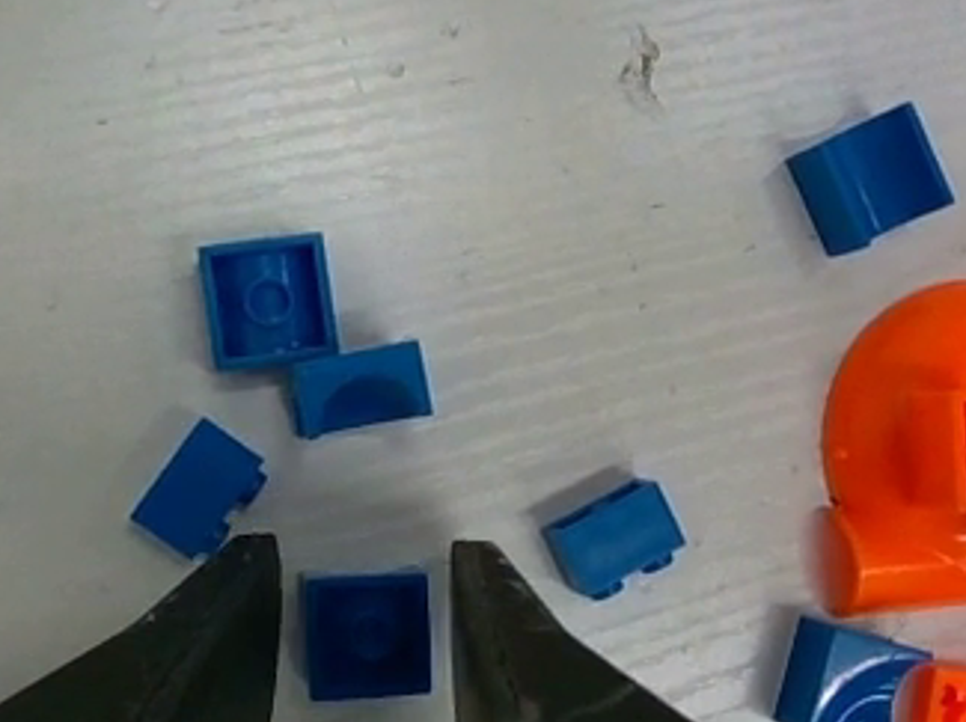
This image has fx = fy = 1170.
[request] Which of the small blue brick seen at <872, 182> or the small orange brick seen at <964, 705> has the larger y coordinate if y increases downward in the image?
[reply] the small orange brick
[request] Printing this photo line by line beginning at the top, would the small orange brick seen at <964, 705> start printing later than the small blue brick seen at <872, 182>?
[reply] yes
